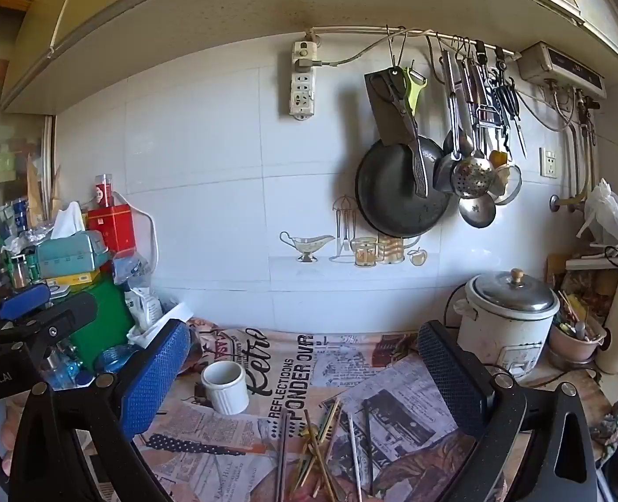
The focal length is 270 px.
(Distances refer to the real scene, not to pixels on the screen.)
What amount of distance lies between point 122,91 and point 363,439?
1101 mm

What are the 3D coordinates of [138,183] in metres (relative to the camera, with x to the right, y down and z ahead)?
(-0.492, -0.195, 0.654)

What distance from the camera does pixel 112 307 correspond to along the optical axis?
0.558m

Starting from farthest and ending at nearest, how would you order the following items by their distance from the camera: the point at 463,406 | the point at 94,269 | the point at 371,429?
the point at 94,269 > the point at 371,429 > the point at 463,406

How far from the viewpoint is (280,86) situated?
1.850 feet

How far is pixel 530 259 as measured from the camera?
61.5cm

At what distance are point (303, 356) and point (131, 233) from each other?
61.0 centimetres

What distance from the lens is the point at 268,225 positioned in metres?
0.657

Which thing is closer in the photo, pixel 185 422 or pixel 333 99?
pixel 185 422

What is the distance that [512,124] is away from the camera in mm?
519

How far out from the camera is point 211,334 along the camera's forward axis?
71.5 centimetres

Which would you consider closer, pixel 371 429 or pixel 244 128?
pixel 371 429

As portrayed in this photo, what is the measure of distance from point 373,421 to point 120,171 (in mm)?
926

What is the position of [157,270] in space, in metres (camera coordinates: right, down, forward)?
(-0.450, 0.058, 0.718)

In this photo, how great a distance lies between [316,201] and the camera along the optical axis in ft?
2.074

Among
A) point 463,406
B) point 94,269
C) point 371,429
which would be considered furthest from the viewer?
point 94,269

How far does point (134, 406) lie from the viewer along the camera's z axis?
6.4 cm

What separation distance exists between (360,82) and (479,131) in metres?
0.298

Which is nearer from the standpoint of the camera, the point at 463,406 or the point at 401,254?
the point at 463,406

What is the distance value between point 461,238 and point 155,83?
94.9cm

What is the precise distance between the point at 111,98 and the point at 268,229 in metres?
0.689

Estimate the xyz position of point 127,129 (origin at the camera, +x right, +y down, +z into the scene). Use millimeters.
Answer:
(-541, -362, 615)

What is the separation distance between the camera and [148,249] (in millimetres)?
701
